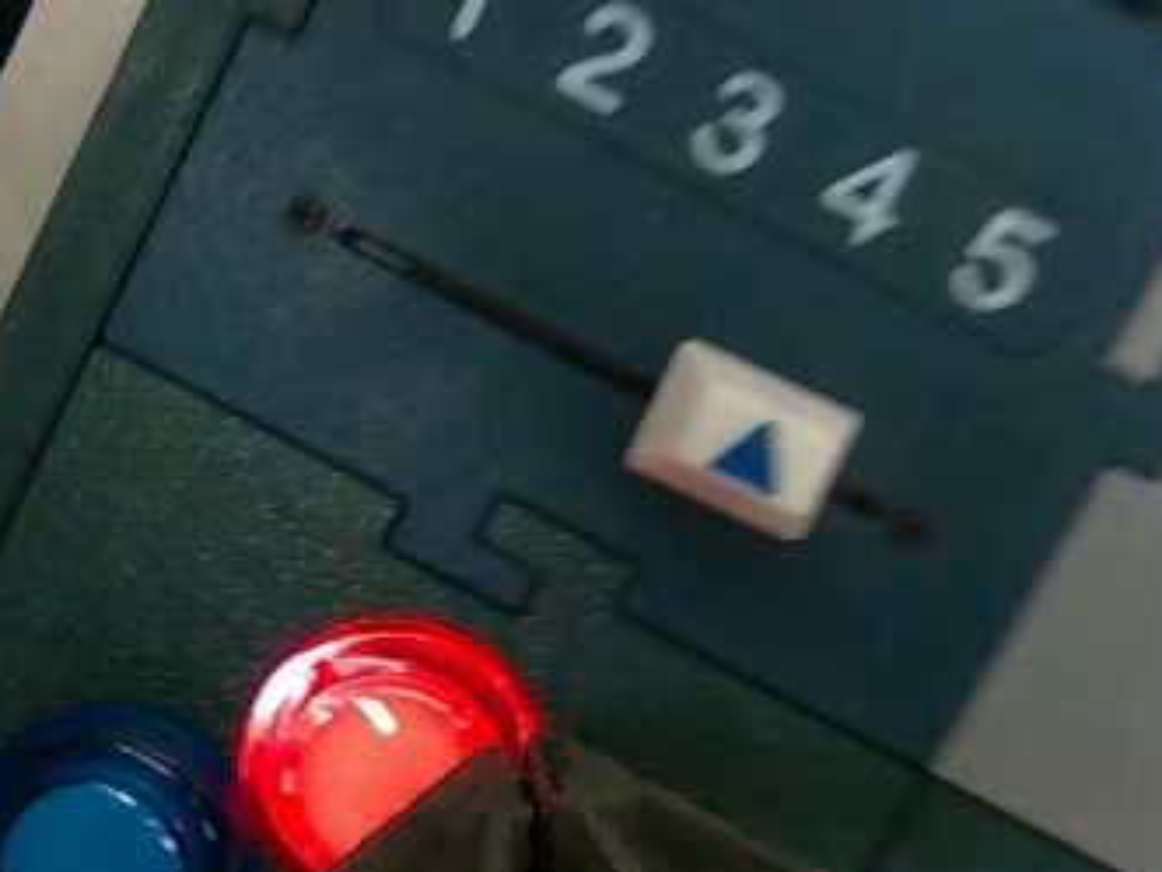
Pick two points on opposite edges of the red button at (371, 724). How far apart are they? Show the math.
True span: about 3.0 cm
Endpoints: (250, 794), (496, 652)
Apparent span = sqrt((496 - 250)^2 + (794 - 652)^2) = 284 px
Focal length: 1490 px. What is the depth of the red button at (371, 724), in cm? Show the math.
Depth = focal length * true span / apparent span = 1490 * 3.0 / 284 = 15.7 cm
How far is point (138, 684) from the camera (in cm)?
16.4
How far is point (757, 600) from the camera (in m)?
0.16
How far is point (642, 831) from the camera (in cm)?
11.2
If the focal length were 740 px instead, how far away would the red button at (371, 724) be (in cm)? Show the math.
Depth = focal length * true span / apparent span = 740 * 3.0 / 284 = 7.8 cm
